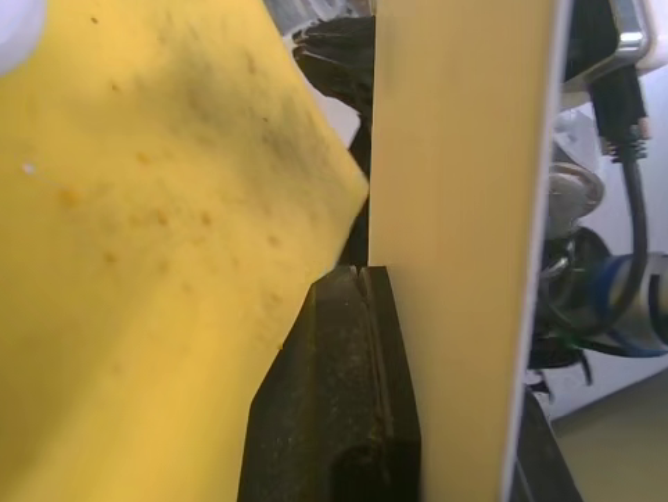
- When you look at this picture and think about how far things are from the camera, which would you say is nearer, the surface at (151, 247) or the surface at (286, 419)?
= surface at (286, 419)
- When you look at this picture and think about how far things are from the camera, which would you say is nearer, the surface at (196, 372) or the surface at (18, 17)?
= surface at (18, 17)
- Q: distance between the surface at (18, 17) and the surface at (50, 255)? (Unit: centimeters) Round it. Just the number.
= 7
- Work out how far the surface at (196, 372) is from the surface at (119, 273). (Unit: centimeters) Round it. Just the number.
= 5
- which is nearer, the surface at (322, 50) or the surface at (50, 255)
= surface at (50, 255)
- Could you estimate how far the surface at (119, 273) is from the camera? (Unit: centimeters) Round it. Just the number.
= 18
